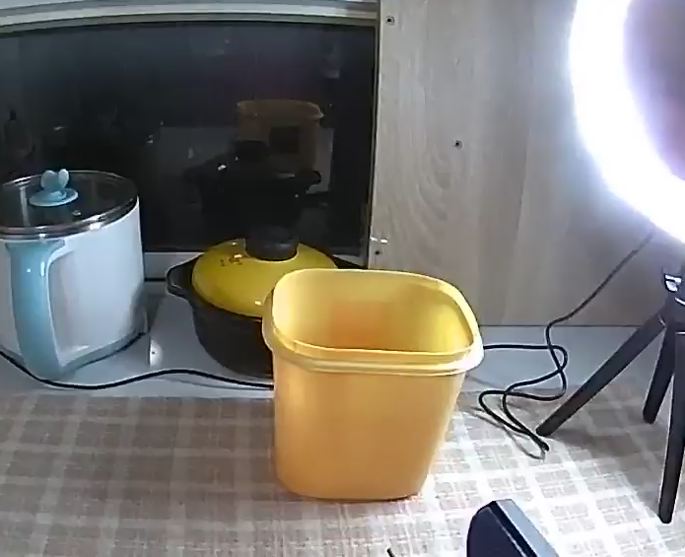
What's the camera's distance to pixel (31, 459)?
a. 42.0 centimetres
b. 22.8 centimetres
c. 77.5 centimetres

a.

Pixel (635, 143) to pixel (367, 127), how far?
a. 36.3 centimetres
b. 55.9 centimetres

a.

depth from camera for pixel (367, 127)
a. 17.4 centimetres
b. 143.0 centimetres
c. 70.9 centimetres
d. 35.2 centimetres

c.

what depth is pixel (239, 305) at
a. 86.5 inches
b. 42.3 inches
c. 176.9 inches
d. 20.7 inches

d.

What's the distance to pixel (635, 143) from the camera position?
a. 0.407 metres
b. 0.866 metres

a.

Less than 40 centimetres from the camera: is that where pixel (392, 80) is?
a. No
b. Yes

a.

